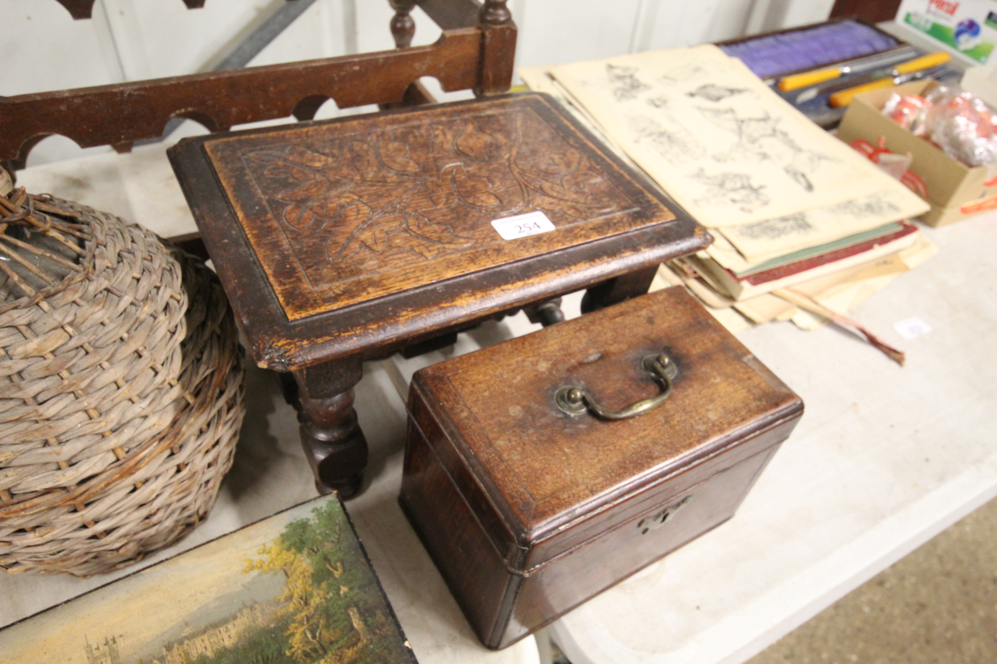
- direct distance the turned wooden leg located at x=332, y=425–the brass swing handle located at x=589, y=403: 187 mm.
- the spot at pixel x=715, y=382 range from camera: 637 mm.
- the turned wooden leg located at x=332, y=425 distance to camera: 651 mm.
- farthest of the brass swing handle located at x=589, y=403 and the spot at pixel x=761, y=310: The spot at pixel x=761, y=310.
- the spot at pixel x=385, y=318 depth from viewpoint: 584 mm.
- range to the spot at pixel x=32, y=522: 548 mm.
